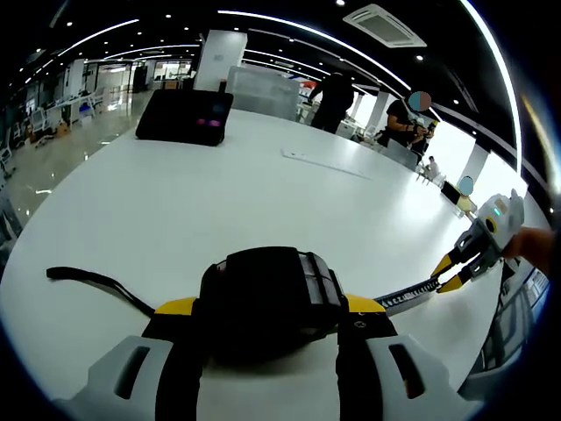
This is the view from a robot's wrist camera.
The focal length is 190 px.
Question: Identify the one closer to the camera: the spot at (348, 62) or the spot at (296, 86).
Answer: the spot at (296, 86)

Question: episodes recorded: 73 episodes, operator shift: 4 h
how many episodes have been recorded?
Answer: 73 episodes

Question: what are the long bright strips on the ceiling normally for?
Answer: lighting the room

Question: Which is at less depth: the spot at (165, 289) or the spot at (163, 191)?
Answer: the spot at (165, 289)

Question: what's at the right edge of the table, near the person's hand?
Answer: It's another grey and black gripper with yellow tips.

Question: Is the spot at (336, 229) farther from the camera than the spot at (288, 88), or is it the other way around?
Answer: the spot at (288, 88)

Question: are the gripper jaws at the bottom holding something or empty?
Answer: holding something

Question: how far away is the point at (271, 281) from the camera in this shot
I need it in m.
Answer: approx. 0.079 m

